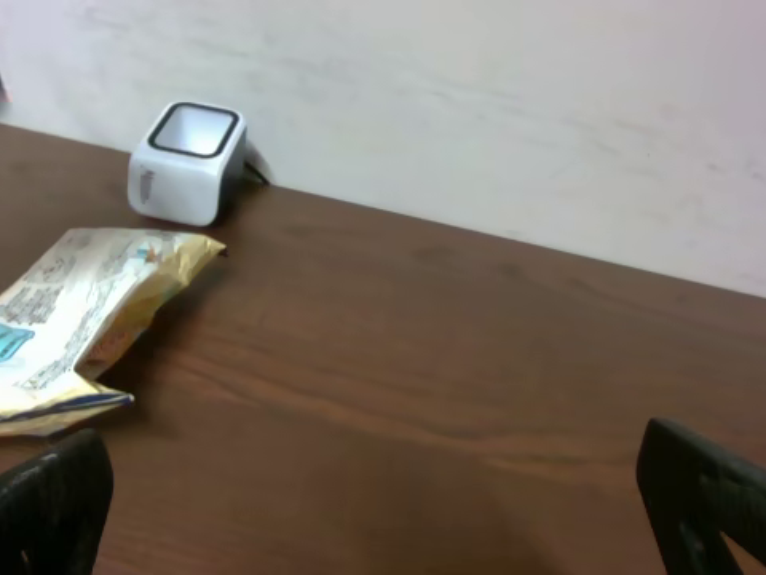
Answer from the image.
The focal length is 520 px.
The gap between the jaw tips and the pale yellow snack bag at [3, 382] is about 9 inches.
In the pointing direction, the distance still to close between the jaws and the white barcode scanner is 16 inches.
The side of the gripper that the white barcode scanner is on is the left.
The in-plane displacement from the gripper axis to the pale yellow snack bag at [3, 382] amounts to 7 inches to the left and 3 inches down.
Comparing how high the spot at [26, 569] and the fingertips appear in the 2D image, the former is lower.
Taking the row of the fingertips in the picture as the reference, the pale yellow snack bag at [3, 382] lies above it.
